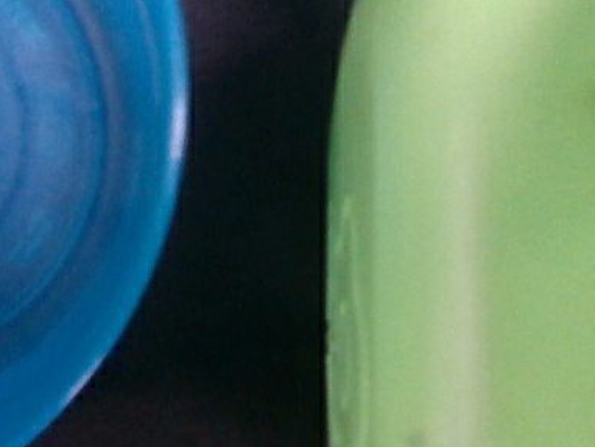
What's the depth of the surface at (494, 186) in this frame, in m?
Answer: 0.085
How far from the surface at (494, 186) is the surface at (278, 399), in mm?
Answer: 86
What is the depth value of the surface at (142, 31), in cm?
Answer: 13.4
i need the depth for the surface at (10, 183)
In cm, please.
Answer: 16.0
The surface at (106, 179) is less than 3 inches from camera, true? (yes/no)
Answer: no
